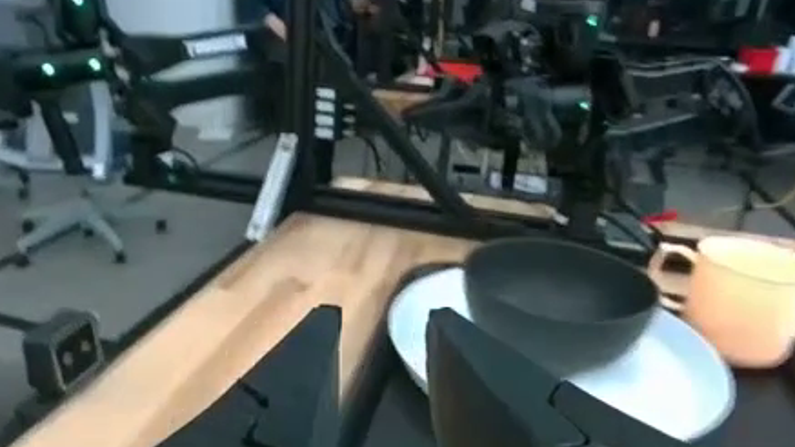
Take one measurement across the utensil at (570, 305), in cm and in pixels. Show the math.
True span ≈ 13.9 cm
Endpoints: (476, 250), (631, 341)
Span in pixels = sqrt((631 - 476)^2 + (341 - 250)^2) = 180 px
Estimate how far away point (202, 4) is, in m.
3.657
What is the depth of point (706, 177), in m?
3.595
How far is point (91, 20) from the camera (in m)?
0.794
